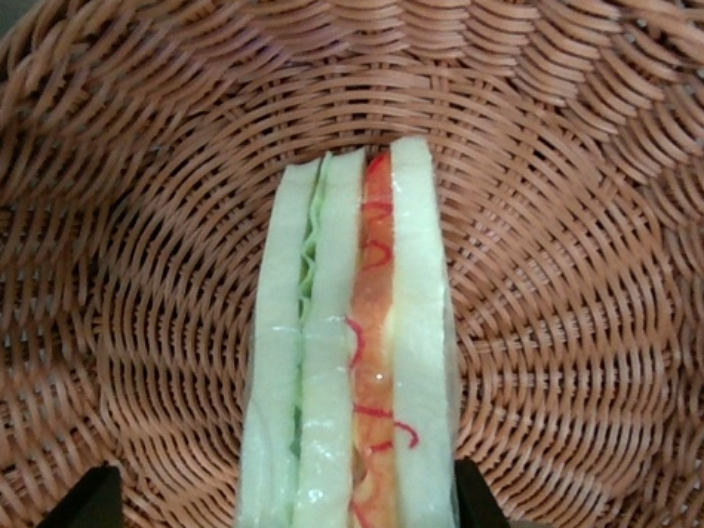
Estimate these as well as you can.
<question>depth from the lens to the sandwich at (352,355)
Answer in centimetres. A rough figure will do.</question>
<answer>Around 14 centimetres</answer>
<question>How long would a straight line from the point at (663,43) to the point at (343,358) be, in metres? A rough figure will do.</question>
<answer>Around 0.11 metres</answer>
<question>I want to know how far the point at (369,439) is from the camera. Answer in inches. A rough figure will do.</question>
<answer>Around 5 inches</answer>
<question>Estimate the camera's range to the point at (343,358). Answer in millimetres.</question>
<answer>Around 137 millimetres</answer>
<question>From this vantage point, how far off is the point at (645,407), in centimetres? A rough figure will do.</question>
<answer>Around 20 centimetres</answer>
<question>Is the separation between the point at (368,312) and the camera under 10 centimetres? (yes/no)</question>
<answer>No</answer>
